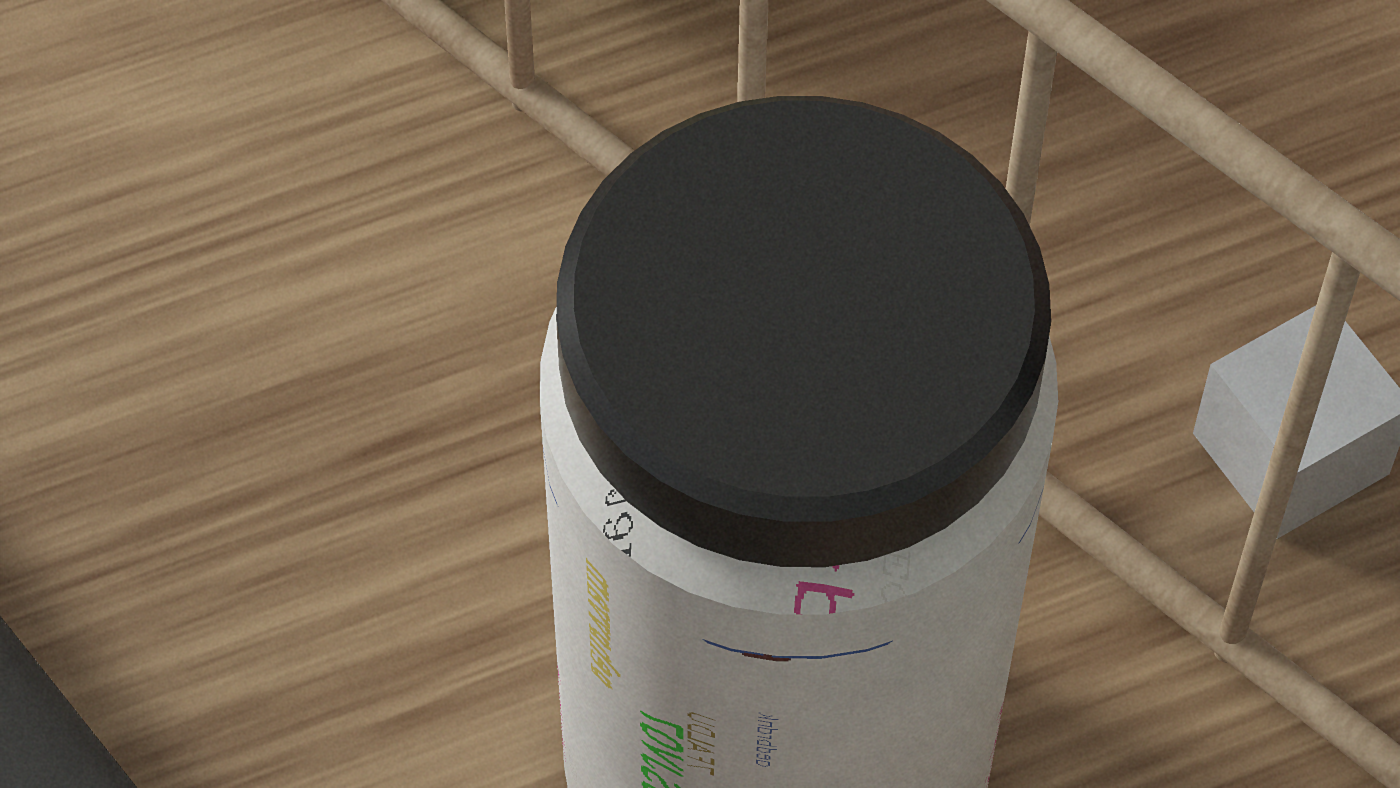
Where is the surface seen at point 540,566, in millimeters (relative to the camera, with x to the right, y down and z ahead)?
(-23, 25, 539)

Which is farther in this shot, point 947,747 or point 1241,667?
point 1241,667

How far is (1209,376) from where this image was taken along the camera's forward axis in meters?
0.535

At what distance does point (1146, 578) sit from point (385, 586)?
4.35 inches

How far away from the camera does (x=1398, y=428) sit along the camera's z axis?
0.533 metres

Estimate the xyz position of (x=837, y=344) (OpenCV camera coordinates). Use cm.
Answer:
(1.5, -0.5, 40.5)

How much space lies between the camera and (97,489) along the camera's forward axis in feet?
1.788

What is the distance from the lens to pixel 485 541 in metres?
0.541

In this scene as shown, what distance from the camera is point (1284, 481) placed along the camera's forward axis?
1.585ft

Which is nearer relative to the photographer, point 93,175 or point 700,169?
point 700,169

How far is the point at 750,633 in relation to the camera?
0.417 metres

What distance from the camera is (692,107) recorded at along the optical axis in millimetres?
579

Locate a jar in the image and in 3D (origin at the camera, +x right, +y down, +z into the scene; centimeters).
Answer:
(793, 454), at (1.0, 0.7, 39.8)

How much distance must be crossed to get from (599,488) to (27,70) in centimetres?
20.0

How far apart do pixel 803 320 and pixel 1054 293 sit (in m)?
0.162

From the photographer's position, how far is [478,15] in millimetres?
587

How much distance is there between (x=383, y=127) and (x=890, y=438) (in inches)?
7.72

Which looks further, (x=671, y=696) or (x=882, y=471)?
(x=671, y=696)
